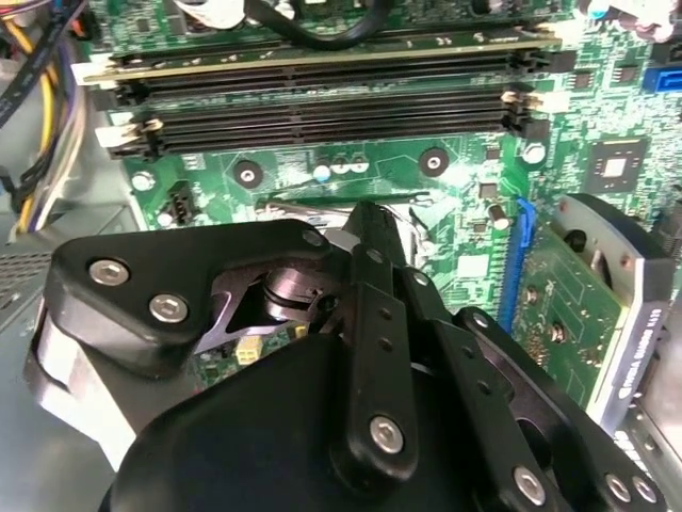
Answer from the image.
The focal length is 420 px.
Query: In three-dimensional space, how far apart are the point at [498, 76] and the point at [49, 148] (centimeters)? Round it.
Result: about 16 centimeters
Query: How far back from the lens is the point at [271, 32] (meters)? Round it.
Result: about 0.14 meters
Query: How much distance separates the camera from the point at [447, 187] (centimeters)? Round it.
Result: about 17 centimeters
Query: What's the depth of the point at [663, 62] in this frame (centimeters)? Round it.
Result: about 14 centimeters
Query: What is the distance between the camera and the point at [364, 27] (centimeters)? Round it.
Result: about 11 centimeters
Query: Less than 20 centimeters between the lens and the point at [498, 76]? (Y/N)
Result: Y
